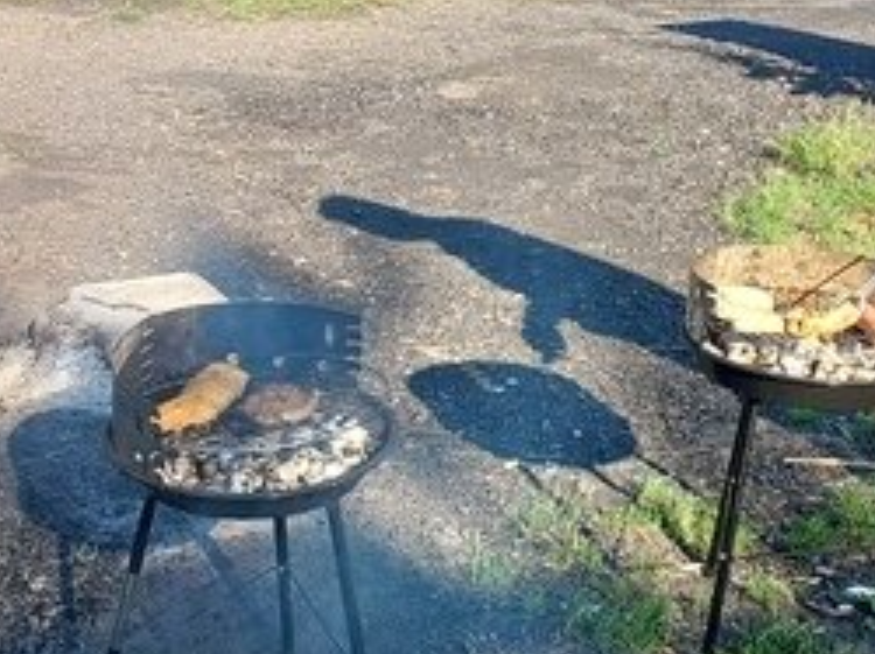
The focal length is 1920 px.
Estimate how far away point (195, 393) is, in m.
3.430
